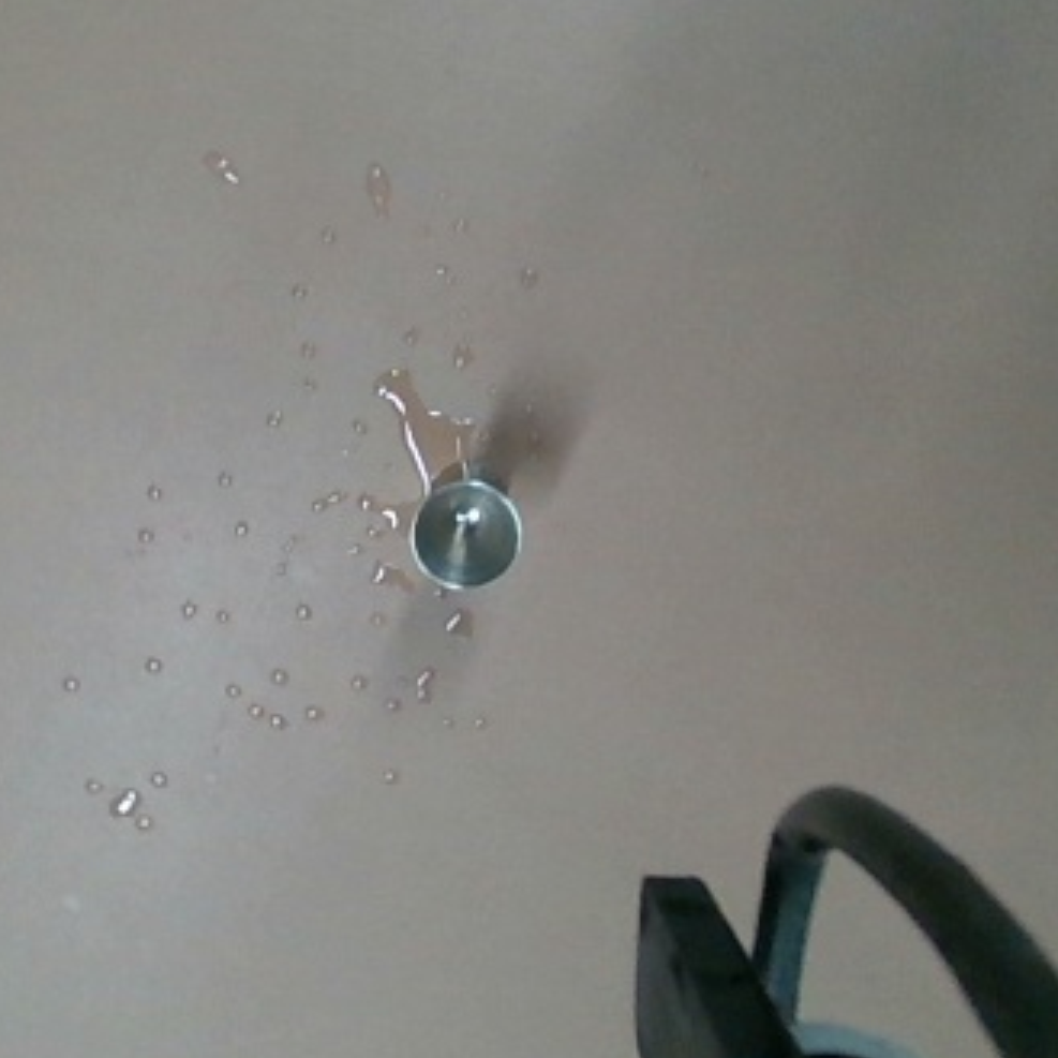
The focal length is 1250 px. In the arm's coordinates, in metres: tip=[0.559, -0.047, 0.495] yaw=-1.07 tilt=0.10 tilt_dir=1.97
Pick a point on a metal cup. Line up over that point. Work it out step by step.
Metal cup: at (464, 529)
Going straight down, the gripper lands at: (422, 532)
Gap right in the image ≈ 0.020 m
Gap up in the image ≈ 0.001 m
Image right, in the arm's axes = (cos(yaw), sin(yaw)) = (cos(-1.07), sin(-1.07)) = (0.480, -0.877)
Image up, in the arm's axes = (-sin(yaw), cos(yaw)) = (0.877, 0.480)
Move = gap right × image right + gap up × image up = 0.020 × (0.480, -0.877) + 0.001 × (0.877, 0.480) = (0.010, -0.017) m
Target = tip + move = (0.559, -0.047) + (0.010, -0.017) = (0.569, -0.064) m
Length of the move = √(0.010² + (-0.017)²) = 0.01972 m
Lined up before moving (within 0.02 m)? 0.01972 < 0.02, so yes
